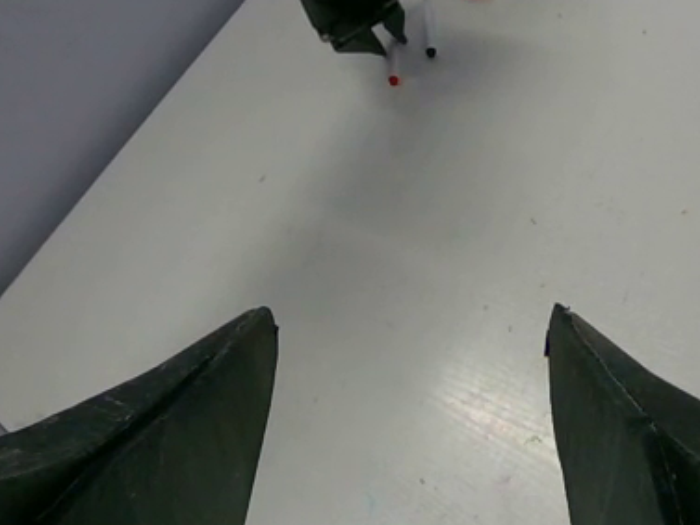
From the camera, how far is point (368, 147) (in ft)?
2.145

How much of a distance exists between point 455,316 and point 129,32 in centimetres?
52.8

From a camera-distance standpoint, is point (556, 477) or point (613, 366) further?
point (556, 477)

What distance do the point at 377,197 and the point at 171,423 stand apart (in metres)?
0.529

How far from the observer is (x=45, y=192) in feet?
2.692

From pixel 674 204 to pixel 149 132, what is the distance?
1.873 ft

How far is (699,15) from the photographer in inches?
21.83

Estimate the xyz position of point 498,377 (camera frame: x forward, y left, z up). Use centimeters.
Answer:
(48.6, -10.0, -7.7)

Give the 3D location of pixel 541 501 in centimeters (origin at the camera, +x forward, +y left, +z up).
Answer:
(43.3, -11.5, -14.4)

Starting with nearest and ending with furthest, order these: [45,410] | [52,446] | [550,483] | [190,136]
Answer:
[52,446] < [550,483] < [45,410] < [190,136]

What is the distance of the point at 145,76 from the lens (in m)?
0.857

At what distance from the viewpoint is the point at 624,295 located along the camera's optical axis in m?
0.470

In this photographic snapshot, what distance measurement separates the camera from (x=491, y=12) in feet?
2.199

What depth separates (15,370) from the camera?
726 mm

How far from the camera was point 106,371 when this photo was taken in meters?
0.666

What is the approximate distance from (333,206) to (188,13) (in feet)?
1.236

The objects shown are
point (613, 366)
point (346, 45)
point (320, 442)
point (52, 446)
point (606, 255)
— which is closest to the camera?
point (52, 446)

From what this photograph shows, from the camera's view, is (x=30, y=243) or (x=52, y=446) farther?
(x=30, y=243)

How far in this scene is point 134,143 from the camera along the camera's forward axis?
2.712 feet

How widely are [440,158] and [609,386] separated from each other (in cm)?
52.4

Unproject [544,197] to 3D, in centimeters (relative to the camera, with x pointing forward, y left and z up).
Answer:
(53.8, -14.7, 4.9)

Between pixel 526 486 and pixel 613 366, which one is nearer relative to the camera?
pixel 613 366

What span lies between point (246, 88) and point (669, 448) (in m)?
0.753
